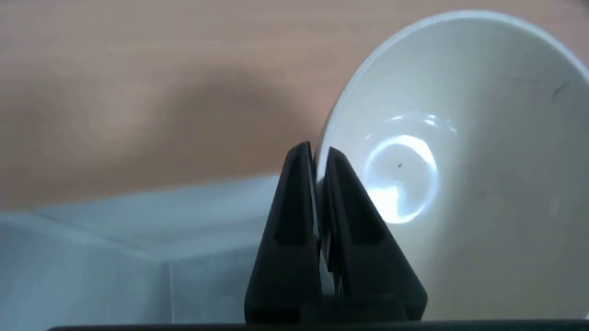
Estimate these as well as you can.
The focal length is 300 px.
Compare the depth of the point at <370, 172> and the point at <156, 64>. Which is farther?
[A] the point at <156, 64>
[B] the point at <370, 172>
A

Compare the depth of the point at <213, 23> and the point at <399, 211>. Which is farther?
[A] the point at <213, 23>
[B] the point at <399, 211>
A

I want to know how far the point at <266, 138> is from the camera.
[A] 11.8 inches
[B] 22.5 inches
A

